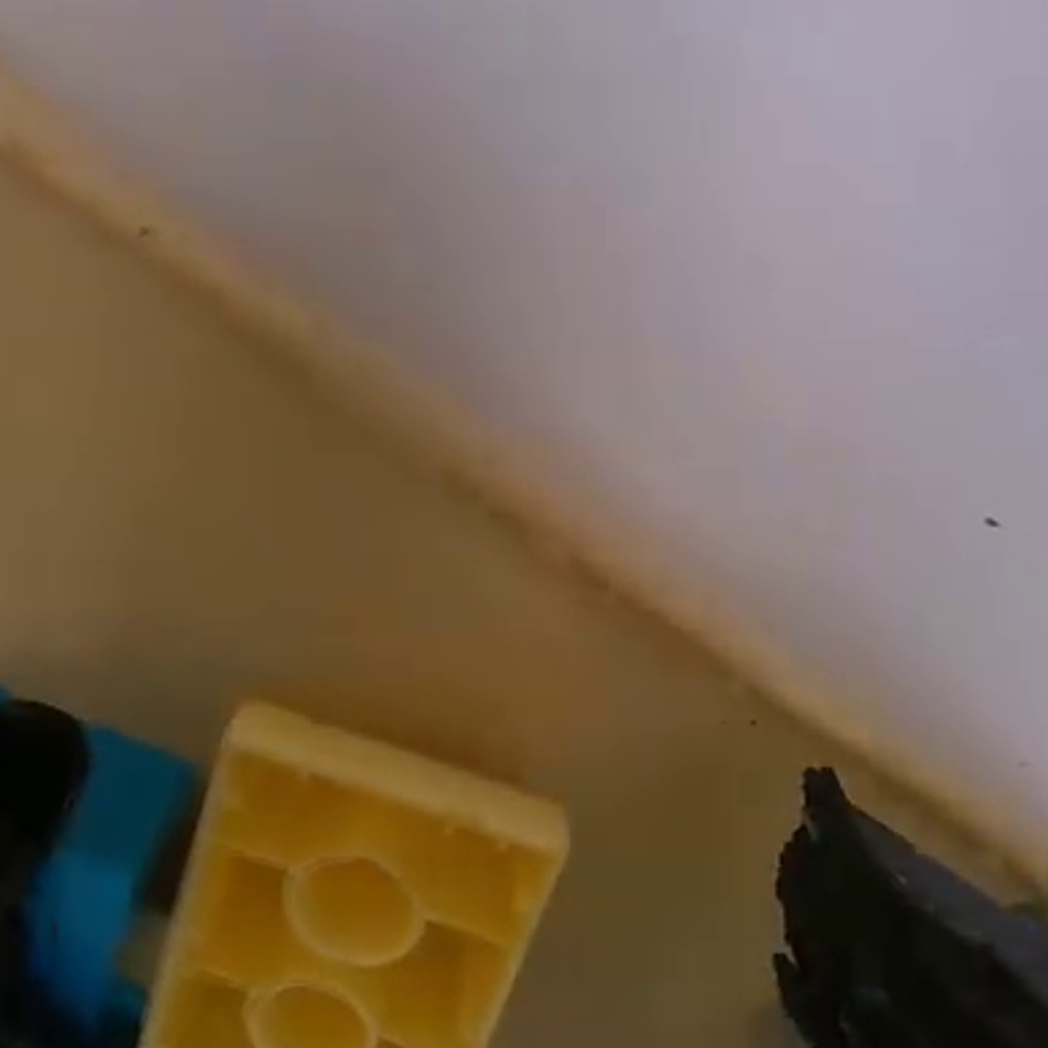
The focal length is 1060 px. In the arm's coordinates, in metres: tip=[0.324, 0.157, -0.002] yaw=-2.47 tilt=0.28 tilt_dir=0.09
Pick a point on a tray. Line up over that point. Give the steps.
Tray: pixel (168, 560)
Spot straight below the gripper: (399, 811)
Offset right in the image ≈ -0.030 m
Offset up in the image ≈ 0.017 m
Image right, in the arm's axes = (cos(yaw), sin(yaw)) = (cos(-2.47), sin(-2.47)) = (-0.783, -0.622)
Image up, in the arm's axes = (-sin(yaw), cos(yaw)) = (0.622, -0.783)
Move = offset right * image right + offset up * image up = -0.030 * (-0.783, -0.622) + 0.017 * (0.622, -0.783) = (0.034, 0.005) m
Goal = tip + move = (0.324, 0.157) + (0.034, 0.005) = (0.358, 0.162) m
Length of the move = sqrt(0.034^2 + 0.005^2) = 0.034 m
Lined up already (within 0.02 m)? 0.034 >= 0.02, so no
